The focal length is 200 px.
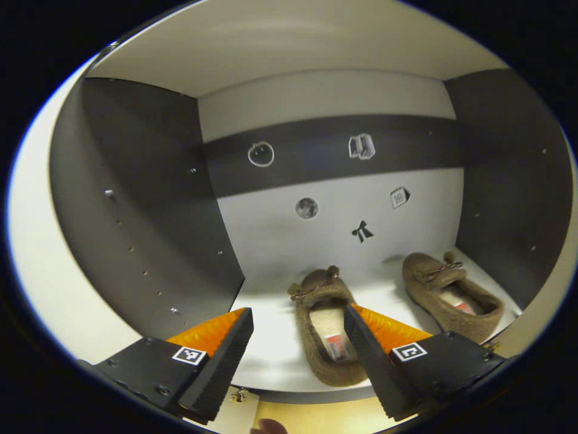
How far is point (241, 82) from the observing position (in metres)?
0.249

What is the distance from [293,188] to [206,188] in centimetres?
14.9

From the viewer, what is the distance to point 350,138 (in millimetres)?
277

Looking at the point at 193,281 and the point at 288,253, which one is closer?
the point at 193,281

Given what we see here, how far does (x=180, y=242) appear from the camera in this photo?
22.3cm

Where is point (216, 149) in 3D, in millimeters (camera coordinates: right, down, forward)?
(-126, -133, 299)

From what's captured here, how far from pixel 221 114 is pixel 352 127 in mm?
222

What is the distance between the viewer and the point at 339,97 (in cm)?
25.1

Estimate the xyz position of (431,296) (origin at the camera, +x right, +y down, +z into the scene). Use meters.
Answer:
(0.181, 0.115, 0.174)

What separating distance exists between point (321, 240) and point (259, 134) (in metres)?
0.239

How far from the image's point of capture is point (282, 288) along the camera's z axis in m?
0.348

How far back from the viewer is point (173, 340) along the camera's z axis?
0.244 feet

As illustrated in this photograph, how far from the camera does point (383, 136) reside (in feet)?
0.882

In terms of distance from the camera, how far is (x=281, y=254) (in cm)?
36.6

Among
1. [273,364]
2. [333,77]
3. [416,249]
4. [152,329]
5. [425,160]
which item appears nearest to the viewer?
[152,329]

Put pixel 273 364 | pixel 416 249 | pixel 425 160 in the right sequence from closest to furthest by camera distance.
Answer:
pixel 273 364
pixel 425 160
pixel 416 249

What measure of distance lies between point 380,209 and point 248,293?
0.308m

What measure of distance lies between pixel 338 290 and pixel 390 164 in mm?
245

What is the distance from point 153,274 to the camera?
16.0cm

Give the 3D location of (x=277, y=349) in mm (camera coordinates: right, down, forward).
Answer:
(-17, 209, 207)

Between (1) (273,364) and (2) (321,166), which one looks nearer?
(1) (273,364)

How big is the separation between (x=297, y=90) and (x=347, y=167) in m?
0.171

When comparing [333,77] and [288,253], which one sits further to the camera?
[288,253]
